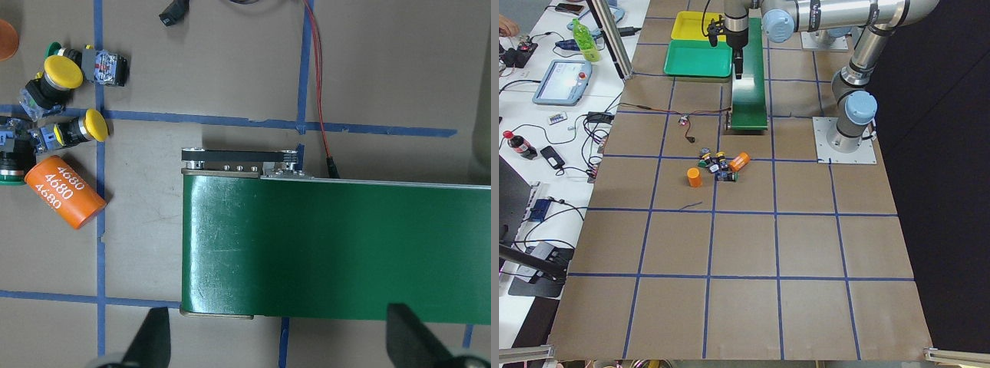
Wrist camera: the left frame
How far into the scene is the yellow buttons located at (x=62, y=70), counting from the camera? roughly 0.366 meters
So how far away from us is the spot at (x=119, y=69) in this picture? roughly 0.395 meters
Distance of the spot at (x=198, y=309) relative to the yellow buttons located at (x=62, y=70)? roughly 0.287 meters
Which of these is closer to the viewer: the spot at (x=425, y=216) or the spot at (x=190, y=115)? the spot at (x=425, y=216)
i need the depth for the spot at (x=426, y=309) roughly 0.380 meters
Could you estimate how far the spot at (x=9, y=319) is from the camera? roughly 0.465 meters
